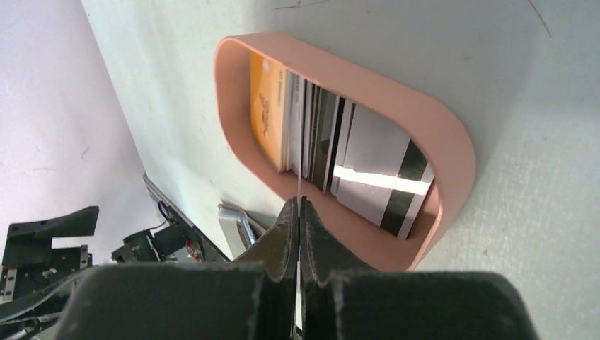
Q1. Need to know if the orange-yellow card located at column 268, row 113 is further from the camera than the peach oval tray located at column 453, row 142. Answer yes or no.
A1. yes

Q2. Need the farther of the spot at pixel column 547, row 103 and the spot at pixel column 33, row 168 from the camera.
A2. the spot at pixel column 33, row 168

Q3. Please report the distance between the lens and the spot at pixel column 214, row 102. Answer in millimeters.
A3. around 353 millimetres

Q4. In this picture, how far from the camera is the spot at pixel column 458, row 156? Answer in millimeters.
A4. around 135 millimetres

Q5. If you stretched a string from the orange-yellow card located at column 268, row 113 straight to the peach oval tray located at column 453, row 142, how long would it be? Answer in millimeters.
A5. around 132 millimetres

Q6. Could you estimate how far the spot at pixel column 85, row 246 is from the camera? Answer in millimeters.
A6. around 474 millimetres

Q7. The spot at pixel column 547, row 103 from the spot at pixel column 249, row 72, distance? Answer in millimeters.
A7. around 192 millimetres

Q8. Tell me which of the spot at pixel column 193, row 197 and the spot at pixel column 249, row 72 sits nearer to the lens.
A8. the spot at pixel column 249, row 72

